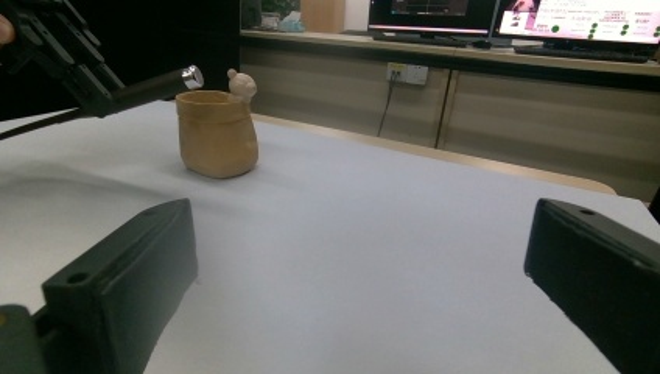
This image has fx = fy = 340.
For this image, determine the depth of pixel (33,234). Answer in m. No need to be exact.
0.26 meters
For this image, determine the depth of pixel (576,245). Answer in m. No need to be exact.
0.07 meters
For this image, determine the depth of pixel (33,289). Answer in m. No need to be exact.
0.21 meters
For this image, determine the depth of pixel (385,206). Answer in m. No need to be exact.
0.32 meters
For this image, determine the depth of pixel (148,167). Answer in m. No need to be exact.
0.37 meters
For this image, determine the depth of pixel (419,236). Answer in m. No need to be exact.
0.28 meters
